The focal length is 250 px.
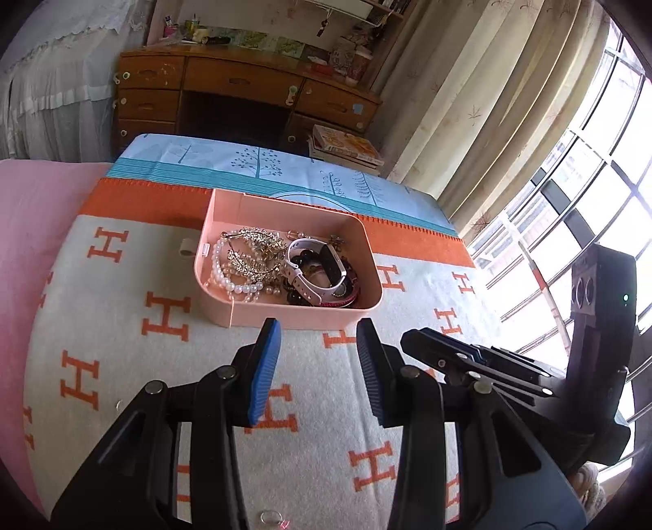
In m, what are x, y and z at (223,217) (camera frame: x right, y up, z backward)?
(-0.113, 0.045, -0.277)

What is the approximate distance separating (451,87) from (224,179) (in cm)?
74.8

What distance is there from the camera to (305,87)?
84.7 cm

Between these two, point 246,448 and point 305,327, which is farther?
point 305,327

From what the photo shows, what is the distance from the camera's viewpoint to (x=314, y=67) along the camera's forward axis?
92.7 cm

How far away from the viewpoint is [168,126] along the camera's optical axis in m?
0.878

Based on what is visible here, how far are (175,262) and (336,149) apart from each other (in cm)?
69.7

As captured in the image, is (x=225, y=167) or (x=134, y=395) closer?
(x=134, y=395)

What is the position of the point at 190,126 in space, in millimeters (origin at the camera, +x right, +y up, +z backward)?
(-630, 629, -985)

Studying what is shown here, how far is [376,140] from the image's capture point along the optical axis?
3.295 feet

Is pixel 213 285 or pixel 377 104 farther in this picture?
pixel 377 104

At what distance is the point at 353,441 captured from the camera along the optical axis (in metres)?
0.181

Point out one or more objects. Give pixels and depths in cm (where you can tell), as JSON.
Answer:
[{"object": "pale pink tray", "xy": [369, 255], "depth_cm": 27.5}, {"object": "white watch", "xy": [310, 281]}]

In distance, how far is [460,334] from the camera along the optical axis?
311mm

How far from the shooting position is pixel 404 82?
0.843 meters

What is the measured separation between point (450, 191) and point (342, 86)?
2.138ft

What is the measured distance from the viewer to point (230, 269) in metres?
0.239

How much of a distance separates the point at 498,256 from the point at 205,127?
1.351 m
